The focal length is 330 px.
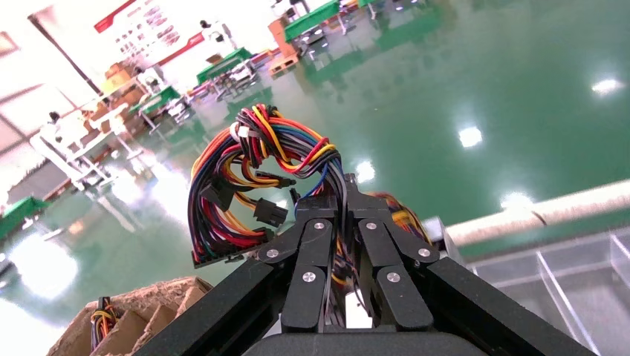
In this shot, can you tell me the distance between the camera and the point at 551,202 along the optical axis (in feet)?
1.260

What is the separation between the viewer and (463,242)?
0.409 meters

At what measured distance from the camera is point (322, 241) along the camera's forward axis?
0.109 meters

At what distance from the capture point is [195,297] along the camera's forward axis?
0.424 meters

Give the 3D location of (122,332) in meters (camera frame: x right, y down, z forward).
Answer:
(-0.287, 0.223, 0.473)

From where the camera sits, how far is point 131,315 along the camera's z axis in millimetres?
492

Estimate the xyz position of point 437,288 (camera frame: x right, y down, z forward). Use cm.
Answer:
(3.5, 3.1, 9.3)

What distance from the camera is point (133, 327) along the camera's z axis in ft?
1.595

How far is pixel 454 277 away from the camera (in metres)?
0.091

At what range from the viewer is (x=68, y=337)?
19.85 inches

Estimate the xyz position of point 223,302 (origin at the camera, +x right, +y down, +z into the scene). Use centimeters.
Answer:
(-2.4, 3.1, 8.2)

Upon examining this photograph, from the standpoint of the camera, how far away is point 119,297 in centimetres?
50.1
